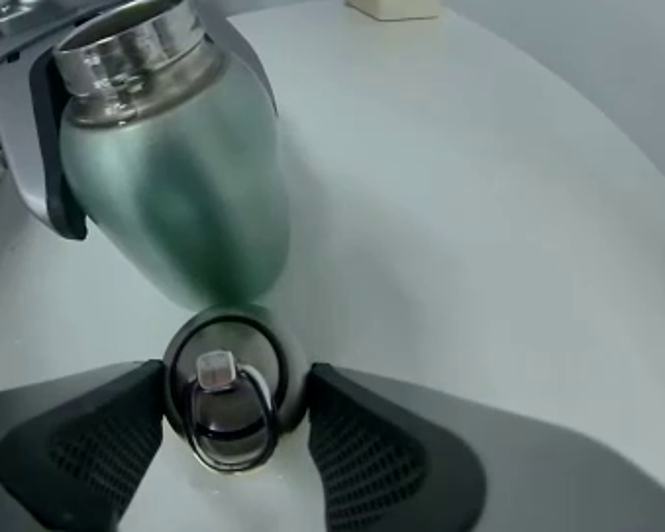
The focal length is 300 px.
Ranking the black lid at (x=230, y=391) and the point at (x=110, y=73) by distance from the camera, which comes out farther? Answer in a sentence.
The black lid at (x=230, y=391) lies farther out.
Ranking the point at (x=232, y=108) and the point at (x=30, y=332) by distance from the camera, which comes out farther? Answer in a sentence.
The point at (x=30, y=332) lies farther out.
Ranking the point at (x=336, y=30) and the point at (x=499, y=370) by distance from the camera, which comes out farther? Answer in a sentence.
The point at (x=336, y=30) lies farther out.
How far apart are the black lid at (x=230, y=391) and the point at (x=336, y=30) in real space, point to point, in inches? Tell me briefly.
Roughly 16 inches in a straight line.
